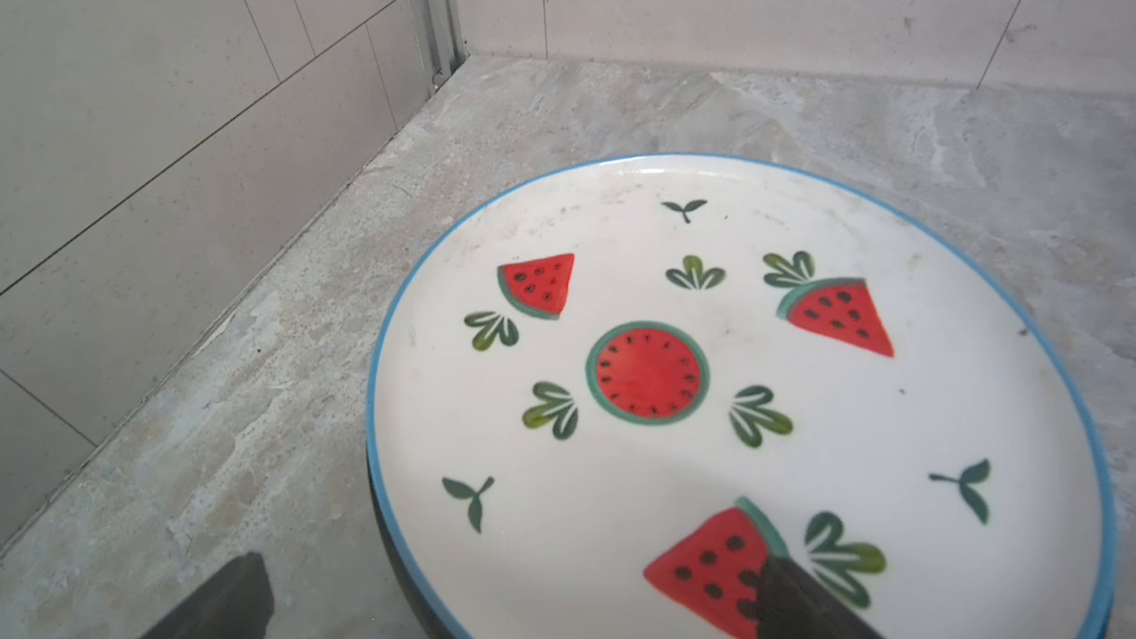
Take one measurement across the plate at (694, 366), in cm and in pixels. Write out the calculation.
Actual span ≈ 19.5 cm
Edges: (367, 436), (1098, 439)
Span in pixels = sqrt((1098 - 367)^2 + (439 - 436)^2) = 731 px
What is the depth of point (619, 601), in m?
0.133
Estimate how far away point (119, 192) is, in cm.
27.0
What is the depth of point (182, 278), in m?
0.308
